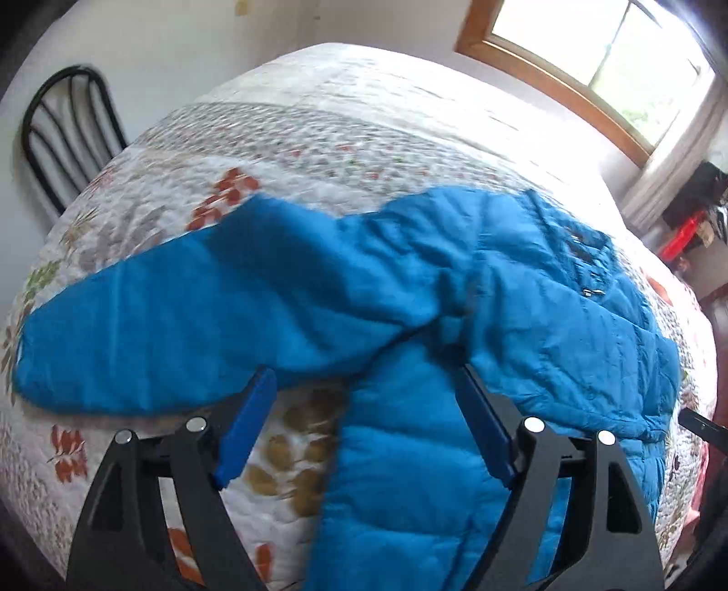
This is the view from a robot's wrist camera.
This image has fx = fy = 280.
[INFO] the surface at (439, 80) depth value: 52.2cm.
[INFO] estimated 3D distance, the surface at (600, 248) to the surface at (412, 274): 30.9cm.
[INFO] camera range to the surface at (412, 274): 19.9cm.
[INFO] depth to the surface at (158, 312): 17.4cm.
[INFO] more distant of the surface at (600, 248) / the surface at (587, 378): The surface at (600, 248).
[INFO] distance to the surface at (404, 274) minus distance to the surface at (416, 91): -25.6cm.
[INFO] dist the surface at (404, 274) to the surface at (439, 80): 64.1cm.
